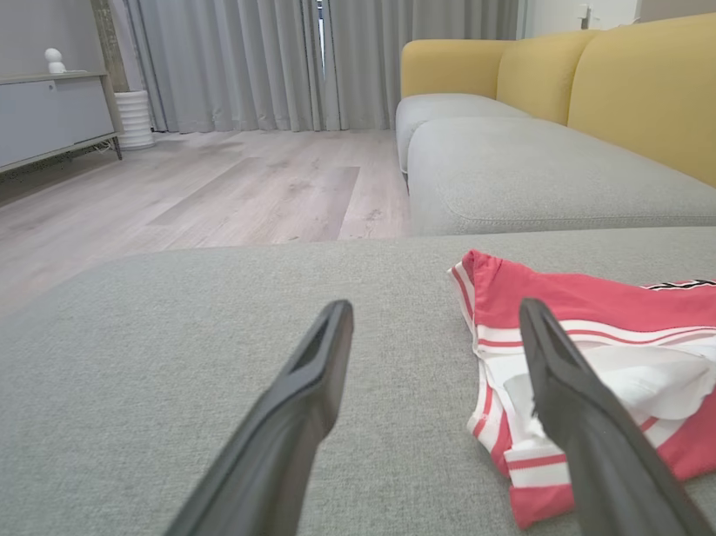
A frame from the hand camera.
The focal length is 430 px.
What distance separates the spot at pixel (631, 82) from the camera?
A) 3.11m
B) 1.83m
C) 1.07m
Answer:
C) 1.07m
The spot at pixel (28, 97) is how far from the spot at pixel (577, 98)?
A) 2.34m
B) 3.34m
Answer:
A) 2.34m
Camera-to-spot at pixel (264, 147) range?
A) 5.98m
B) 1.52m
C) 3.01m
Answer:
C) 3.01m
What's the camera's distance to the spot at pixel (324, 82)?
A) 3.55m
B) 5.96m
C) 16.89m
D) 10.04m
Answer:
A) 3.55m
From where this photo was taken, how far away is the spot at pixel (28, 97)?
A) 0.55m
B) 0.28m
C) 1.08m
D) 2.11m
Answer:
D) 2.11m
